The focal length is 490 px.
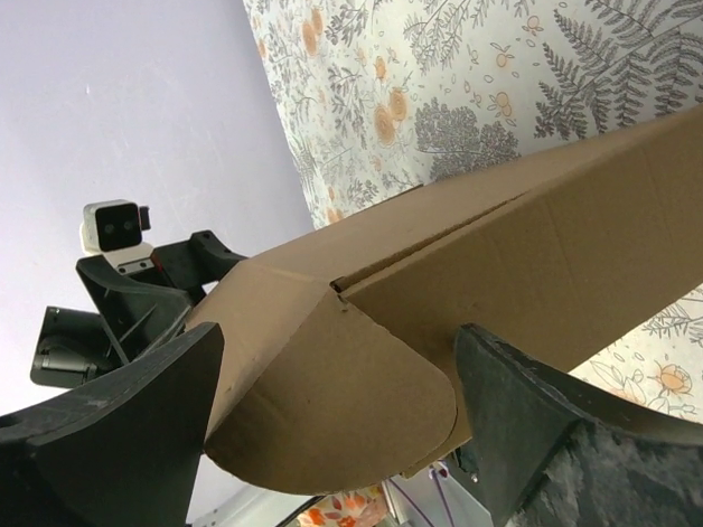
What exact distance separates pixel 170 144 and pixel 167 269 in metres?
0.445

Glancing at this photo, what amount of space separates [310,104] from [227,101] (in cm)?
25.2

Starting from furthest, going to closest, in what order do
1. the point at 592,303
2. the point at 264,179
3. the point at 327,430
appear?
1. the point at 264,179
2. the point at 592,303
3. the point at 327,430

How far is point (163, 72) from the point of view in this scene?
78.8cm

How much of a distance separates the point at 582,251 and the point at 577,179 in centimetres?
2.5

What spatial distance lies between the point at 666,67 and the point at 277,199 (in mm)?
720

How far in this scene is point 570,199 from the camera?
0.166 m

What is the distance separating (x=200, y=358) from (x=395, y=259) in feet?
0.207

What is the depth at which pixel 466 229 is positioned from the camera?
153 mm

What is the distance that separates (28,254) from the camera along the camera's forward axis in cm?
74.3

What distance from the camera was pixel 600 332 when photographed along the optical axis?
0.176 metres

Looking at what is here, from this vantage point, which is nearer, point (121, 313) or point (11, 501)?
point (11, 501)

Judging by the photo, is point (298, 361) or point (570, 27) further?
point (570, 27)

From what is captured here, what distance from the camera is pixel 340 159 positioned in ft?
2.029

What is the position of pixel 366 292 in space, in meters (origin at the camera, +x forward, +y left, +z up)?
(0.140, -0.004, -0.008)

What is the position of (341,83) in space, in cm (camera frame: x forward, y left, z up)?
(53.2, 1.1, 19.8)

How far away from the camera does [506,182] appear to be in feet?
0.667

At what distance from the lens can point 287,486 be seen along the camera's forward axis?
0.132 metres

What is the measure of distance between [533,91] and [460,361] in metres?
0.211

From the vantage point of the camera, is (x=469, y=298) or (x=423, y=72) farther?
(x=423, y=72)

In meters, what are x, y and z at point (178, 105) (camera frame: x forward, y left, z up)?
(0.802, 0.289, 0.263)

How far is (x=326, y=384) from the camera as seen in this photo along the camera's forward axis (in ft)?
0.441

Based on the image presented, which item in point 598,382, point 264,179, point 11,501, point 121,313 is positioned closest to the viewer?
point 11,501
